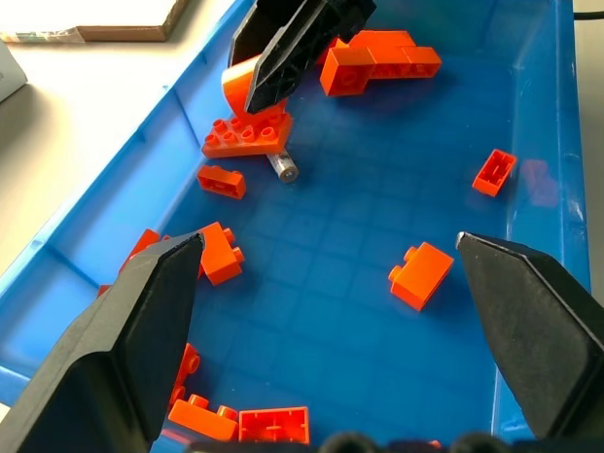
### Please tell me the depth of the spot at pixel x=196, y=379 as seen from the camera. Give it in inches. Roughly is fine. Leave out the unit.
8

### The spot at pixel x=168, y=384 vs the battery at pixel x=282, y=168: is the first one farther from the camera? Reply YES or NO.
NO

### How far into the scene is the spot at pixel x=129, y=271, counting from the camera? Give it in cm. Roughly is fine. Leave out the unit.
7

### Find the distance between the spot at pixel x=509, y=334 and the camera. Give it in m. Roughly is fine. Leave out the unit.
0.08

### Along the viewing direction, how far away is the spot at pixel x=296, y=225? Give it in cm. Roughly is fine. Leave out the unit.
24

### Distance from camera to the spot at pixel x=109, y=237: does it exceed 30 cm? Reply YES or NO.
NO

